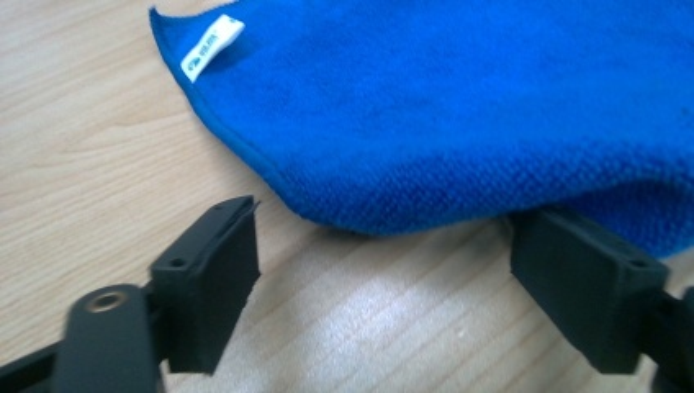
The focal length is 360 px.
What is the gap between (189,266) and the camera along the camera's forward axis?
6.4 cm

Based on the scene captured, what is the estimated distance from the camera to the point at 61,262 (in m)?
0.122

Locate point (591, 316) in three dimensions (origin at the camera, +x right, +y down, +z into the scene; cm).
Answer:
(4.6, 2.3, 6.6)

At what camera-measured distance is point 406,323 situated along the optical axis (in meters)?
0.102

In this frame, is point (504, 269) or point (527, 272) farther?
point (504, 269)

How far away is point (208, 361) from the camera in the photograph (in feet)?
0.222

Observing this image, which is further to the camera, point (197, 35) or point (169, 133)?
point (197, 35)

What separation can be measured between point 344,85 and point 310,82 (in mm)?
15

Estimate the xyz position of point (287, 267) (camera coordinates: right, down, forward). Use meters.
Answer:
(-0.019, 0.023, 0.114)

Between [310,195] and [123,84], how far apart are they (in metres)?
0.140

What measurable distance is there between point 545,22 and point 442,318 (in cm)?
14.3

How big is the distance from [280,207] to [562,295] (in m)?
0.088

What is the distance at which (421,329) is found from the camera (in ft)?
0.329

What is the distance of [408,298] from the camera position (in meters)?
0.105

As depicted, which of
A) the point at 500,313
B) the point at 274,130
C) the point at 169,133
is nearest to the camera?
the point at 500,313

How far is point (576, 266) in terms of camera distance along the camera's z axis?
0.227 ft

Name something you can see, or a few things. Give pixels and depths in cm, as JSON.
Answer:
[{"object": "white label", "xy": [211, 46], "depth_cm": 16.1}, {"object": "cloth", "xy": [459, 107], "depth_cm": 12.5}]

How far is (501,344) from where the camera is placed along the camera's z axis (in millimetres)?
96
